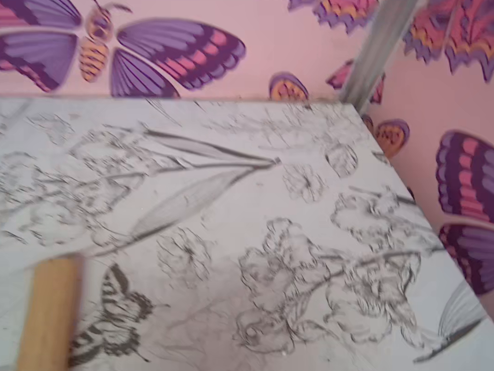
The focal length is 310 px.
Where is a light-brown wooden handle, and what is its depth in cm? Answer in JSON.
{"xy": [56, 288], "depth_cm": 24.8}
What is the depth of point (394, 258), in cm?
33.6
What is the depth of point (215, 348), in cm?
25.8
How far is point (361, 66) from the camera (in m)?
0.48
